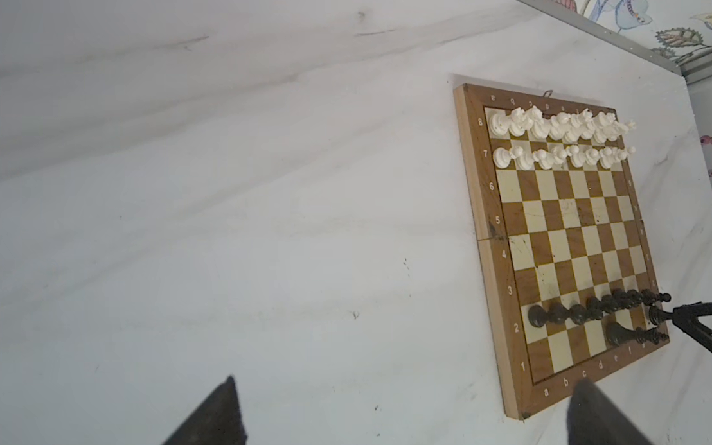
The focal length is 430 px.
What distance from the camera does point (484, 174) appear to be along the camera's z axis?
1.097 ft

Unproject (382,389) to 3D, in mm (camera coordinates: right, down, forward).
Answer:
(18, 95, 283)

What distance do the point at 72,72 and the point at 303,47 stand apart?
0.13 m

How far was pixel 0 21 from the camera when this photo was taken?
0.21 metres

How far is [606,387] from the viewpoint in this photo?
1.278ft

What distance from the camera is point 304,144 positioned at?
0.914 ft

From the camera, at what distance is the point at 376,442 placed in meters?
0.28

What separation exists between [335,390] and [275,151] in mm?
136

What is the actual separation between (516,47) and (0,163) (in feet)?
1.30

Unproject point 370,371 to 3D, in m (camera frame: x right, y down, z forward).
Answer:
(0.011, 0.084, 0.280)

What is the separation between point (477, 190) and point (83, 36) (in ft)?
0.87

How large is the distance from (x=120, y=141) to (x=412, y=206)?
0.596ft

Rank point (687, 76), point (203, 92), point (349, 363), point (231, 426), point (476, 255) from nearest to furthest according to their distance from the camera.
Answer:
point (231, 426) → point (203, 92) → point (349, 363) → point (476, 255) → point (687, 76)

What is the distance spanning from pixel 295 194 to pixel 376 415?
0.14 metres

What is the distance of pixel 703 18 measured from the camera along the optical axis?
0.55m

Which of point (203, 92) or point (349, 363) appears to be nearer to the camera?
point (203, 92)

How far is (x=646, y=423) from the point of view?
1.351 feet

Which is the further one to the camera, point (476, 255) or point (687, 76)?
point (687, 76)

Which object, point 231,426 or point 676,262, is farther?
point 676,262

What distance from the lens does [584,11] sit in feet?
1.69

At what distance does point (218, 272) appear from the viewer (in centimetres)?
24.6

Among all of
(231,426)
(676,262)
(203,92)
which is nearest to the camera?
(231,426)

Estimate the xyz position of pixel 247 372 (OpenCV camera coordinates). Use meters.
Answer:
(-0.055, 0.071, 0.247)
